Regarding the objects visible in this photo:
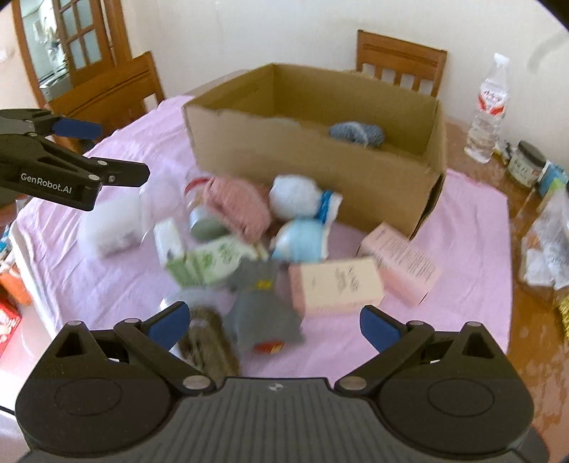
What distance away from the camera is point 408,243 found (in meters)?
0.229

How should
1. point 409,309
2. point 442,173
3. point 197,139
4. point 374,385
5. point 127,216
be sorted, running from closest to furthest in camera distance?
1. point 374,385
2. point 442,173
3. point 409,309
4. point 127,216
5. point 197,139

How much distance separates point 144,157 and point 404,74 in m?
1.057

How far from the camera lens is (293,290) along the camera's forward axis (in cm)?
21.3

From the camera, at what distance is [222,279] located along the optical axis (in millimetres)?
230

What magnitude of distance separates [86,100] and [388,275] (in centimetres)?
85.5

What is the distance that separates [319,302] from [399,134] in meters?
0.317

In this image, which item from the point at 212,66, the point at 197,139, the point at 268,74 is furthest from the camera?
the point at 212,66

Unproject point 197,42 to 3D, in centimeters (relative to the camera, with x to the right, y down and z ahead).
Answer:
(-47.2, -122.3, 121.4)

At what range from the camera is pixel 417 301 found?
0.210m

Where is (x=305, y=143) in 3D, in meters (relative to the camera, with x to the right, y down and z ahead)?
(0.027, -0.090, 0.225)

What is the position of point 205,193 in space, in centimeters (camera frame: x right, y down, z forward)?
(-6.5, -4.6, 23.5)

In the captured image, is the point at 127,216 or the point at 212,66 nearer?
the point at 127,216

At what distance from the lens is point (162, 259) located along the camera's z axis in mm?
189

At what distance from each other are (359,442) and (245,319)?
0.149 meters

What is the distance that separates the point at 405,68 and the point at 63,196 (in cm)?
119.0

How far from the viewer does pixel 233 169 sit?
1.014 feet

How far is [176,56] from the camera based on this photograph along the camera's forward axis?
1.350 m

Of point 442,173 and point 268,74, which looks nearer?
point 442,173

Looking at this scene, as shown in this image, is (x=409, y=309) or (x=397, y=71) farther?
(x=397, y=71)

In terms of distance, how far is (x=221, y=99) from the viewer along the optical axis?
1.057 ft

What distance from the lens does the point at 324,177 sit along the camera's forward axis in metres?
0.243

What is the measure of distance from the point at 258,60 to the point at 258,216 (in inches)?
52.61
